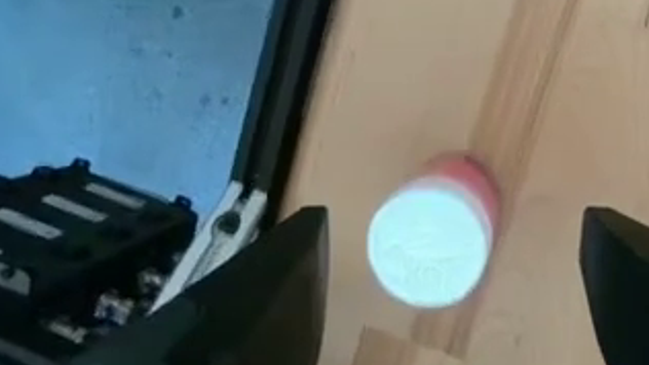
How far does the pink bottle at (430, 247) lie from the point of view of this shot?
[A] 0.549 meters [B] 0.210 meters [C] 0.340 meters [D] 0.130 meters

B

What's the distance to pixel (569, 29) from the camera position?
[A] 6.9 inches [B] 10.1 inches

B

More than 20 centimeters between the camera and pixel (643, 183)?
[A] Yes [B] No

A

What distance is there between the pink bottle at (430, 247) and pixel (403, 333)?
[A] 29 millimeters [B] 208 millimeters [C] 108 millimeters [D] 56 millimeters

C

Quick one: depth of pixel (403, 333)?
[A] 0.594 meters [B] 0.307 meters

B

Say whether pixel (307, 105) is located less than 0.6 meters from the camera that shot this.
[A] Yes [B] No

A

